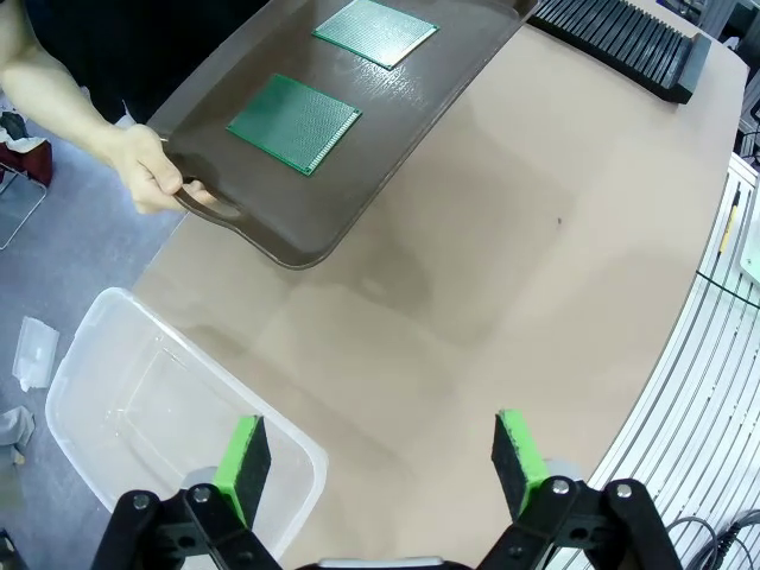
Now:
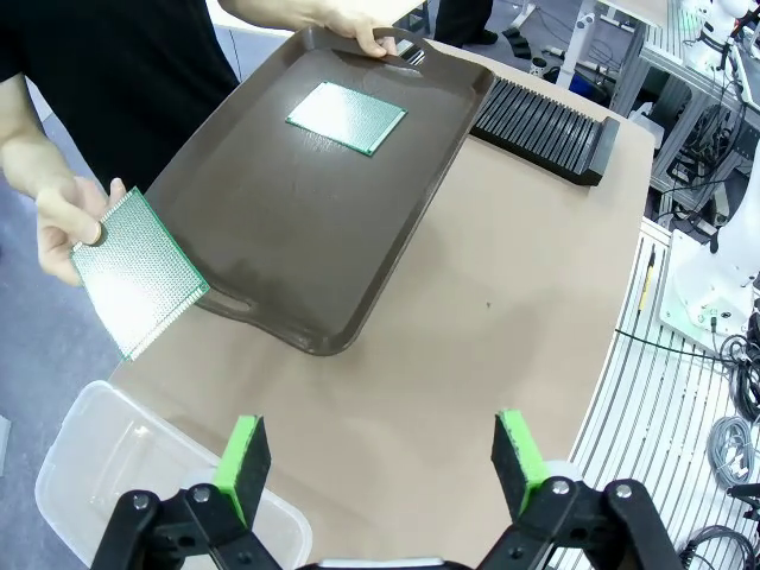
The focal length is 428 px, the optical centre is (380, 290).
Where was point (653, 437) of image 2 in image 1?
[718, 399]
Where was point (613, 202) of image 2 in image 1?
[701, 125]
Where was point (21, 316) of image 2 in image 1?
[74, 226]
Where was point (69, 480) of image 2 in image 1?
[83, 394]
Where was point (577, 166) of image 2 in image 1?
[665, 80]
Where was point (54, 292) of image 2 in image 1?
[106, 201]
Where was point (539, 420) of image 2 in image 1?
[602, 364]
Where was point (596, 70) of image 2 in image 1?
[681, 0]
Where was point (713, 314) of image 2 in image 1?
out of view
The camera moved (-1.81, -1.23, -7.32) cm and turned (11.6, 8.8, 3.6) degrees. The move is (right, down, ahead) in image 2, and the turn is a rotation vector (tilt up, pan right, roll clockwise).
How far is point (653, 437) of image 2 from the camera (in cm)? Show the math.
Match in image 1: (718, 399)
Lens distortion: too large to triangulate
Depth by eye ≈ 61.0 cm
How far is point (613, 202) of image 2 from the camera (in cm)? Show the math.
Match in image 1: (701, 125)
Lens distortion: too large to triangulate
Depth by eye ≈ 66.4 cm
